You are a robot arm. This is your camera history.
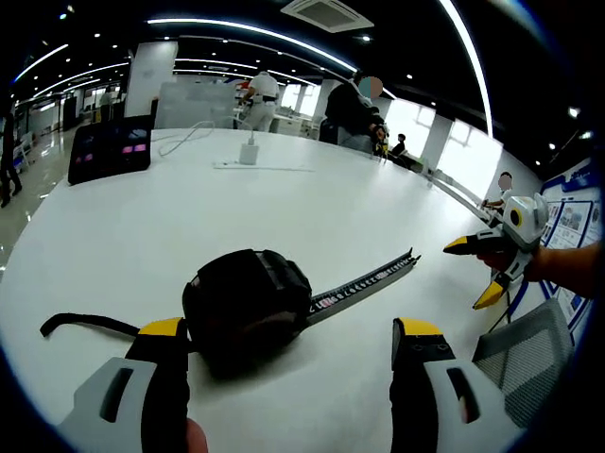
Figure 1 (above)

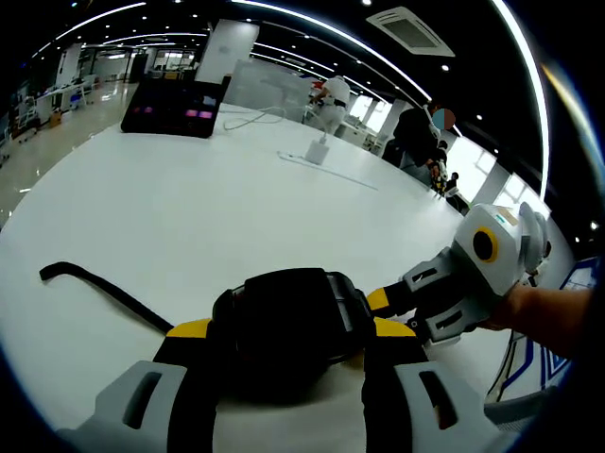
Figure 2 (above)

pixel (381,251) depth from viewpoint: 11.6 inches
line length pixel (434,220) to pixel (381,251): 19.7 inches
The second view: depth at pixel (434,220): 24.2 inches
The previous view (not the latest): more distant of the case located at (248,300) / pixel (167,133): Pixel (167,133)
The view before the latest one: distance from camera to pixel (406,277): 10.6 inches
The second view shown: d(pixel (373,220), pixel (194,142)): 15.6 inches
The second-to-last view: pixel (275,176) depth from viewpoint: 18.6 inches
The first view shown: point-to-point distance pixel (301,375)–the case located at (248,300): 3.7 inches
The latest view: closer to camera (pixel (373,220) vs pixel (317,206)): Pixel (317,206)
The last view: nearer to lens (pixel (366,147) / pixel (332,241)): Pixel (332,241)
